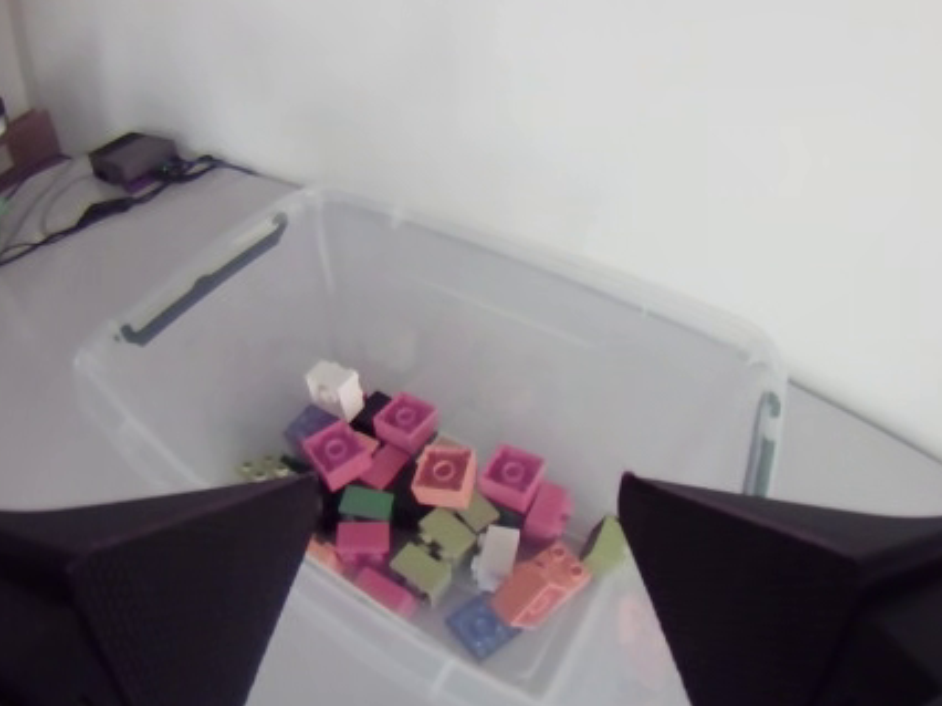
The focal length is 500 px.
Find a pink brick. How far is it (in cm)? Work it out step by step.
Pixel: (511, 479)
Endpoints: (488, 468), (539, 489)
Size in pixels = √((539 − 488)² + (489 − 468)²) = 55 px
Physical size ≈ 3.5 cm
Distance from the camera = focal length × physical size ÷ size in pixels = 500 × 3.5 ÷ 55 = 31.8 cm
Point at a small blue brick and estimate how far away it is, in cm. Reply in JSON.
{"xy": [483, 634], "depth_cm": 25.6}
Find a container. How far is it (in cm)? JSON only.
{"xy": [571, 364], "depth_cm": 26.3}
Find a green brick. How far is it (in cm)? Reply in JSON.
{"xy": [414, 563], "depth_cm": 27.1}
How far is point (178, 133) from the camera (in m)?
0.786
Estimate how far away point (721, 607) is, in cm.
6.3
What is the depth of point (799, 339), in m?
0.410
